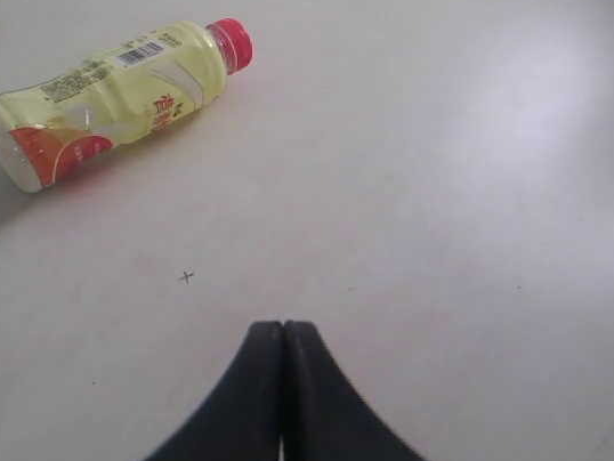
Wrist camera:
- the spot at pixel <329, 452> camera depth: 0.072 m.
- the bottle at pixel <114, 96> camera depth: 0.361 m.
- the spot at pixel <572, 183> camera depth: 0.443 m.
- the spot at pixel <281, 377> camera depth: 0.096 m.
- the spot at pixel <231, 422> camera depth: 0.078 m.
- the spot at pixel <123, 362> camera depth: 0.317 m.
